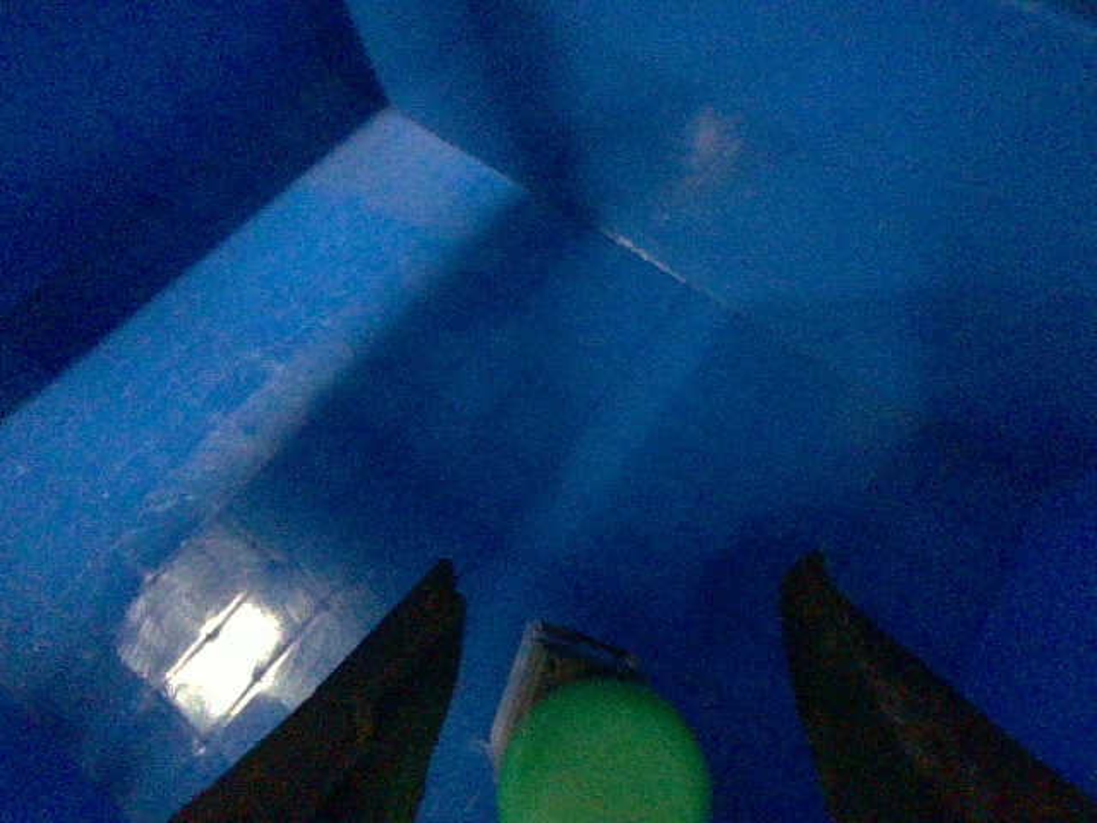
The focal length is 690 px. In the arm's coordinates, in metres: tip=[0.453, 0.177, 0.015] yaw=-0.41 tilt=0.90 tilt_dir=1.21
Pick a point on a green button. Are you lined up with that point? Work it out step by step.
Green button: pixel (602, 755)
Spot straight below the gripper: (610, 649)
Error right in the image ≈ -0.003 m
Error up in the image ≈ -0.023 m
Image right, in the arm's axes = (cos(yaw), sin(yaw)) = (cos(-0.41), sin(-0.41)) = (0.917, -0.399)
Image up, in the arm's axes = (-sin(yaw), cos(yaw)) = (0.399, 0.917)
Move = error right × image right + error up × image up = -0.003 × (0.917, -0.399) + (-0.023) × (0.399, 0.917) = (-0.012, -0.020) m
Target = tip + move = (0.453, 0.177) + (-0.012, -0.020) = (0.441, 0.157) m
Distance to move = √((-0.012)² + (-0.020)²) = 0.023 m
Lined up (within 0.02 m)? 0.023 ≥ 0.02, so no
